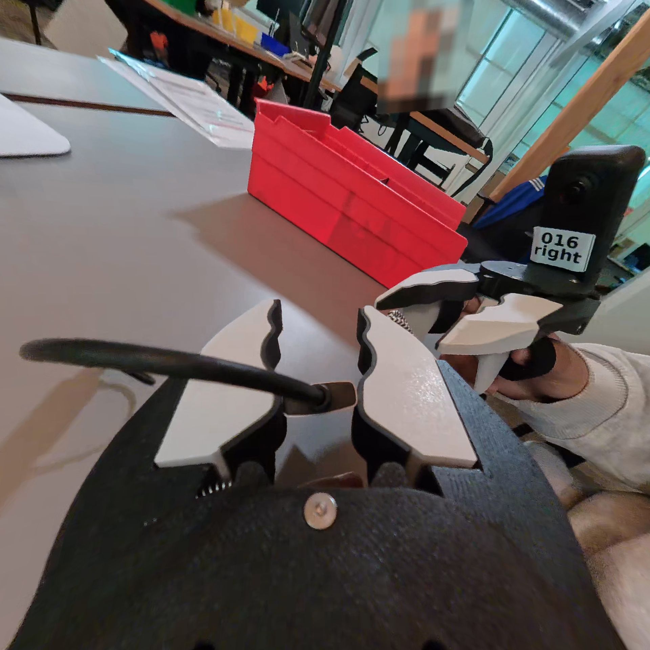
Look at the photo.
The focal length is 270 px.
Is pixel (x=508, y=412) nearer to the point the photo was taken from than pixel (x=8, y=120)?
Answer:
No.
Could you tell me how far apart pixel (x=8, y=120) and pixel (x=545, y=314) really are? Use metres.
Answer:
Somewhere around 0.466 meters.
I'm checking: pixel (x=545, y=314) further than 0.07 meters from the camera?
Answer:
Yes.
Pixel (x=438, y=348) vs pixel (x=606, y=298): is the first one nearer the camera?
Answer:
Yes.
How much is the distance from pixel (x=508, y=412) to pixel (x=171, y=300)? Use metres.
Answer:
Just about 0.458 meters.
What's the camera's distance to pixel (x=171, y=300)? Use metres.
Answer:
Around 0.204 meters.
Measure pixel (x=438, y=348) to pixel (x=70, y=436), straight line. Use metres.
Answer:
About 0.184 meters apart.
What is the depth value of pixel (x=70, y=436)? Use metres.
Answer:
Its depth is about 0.128 meters.
